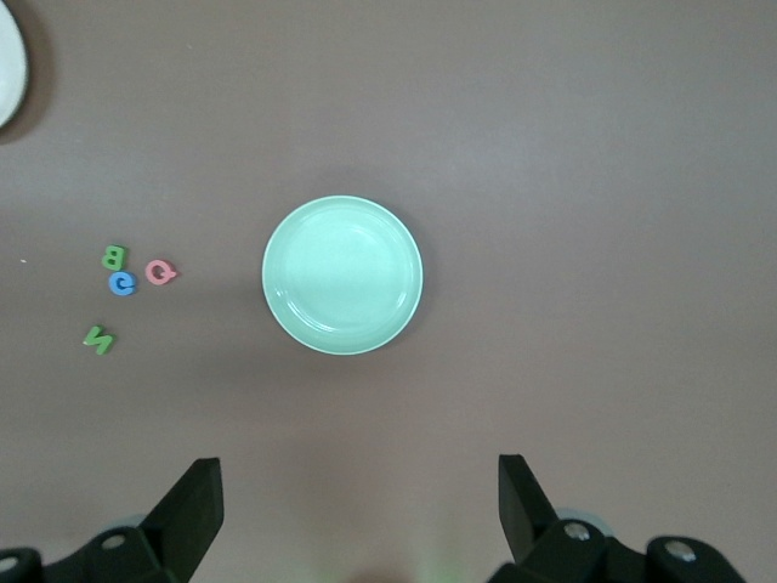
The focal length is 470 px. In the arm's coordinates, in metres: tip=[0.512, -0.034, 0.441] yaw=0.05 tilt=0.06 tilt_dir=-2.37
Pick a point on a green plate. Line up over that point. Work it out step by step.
Green plate: pixel (341, 267)
Spot straight below the gripper: (395, 285)
Gap right in the picture ≈ -0.069 m
Gap up in the picture ≈ 0.022 m
Picture right, in the arm's axes = (cos(yaw), sin(yaw)) = (cos(0.05), sin(0.05)) = (0.999, 0.050)
Picture up, in the arm's axes = (-sin(yaw), cos(yaw)) = (-0.050, 0.999)
Move = gap right * picture right + gap up * picture up = -0.069 * (0.999, 0.050) + 0.022 * (-0.050, 0.999) = (-0.070, 0.019) m
Goal = tip + move = (0.512, -0.034) + (-0.070, 0.019) = (0.442, -0.015) m
Distance to move = sqrt((-0.070)^2 + 0.019^2) = 0.073 m
Lined up to begin with (within 0.02 m)? 0.073 >= 0.02, so no
